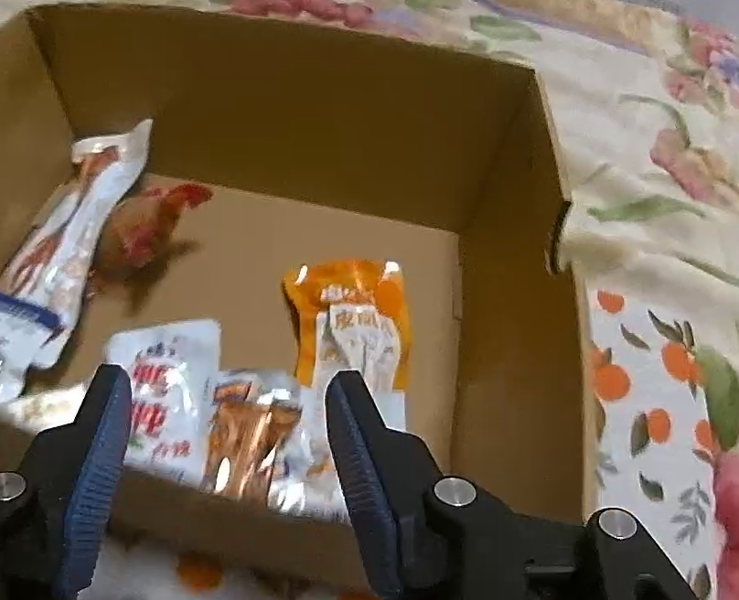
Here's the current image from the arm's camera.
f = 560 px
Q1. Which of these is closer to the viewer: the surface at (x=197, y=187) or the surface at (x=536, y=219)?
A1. the surface at (x=536, y=219)

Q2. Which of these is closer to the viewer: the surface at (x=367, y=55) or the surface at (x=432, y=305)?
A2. the surface at (x=367, y=55)

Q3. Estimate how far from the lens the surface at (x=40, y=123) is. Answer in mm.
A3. 300 mm

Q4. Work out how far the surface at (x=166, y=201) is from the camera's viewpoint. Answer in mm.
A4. 277 mm

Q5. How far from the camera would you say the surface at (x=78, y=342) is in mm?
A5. 272 mm

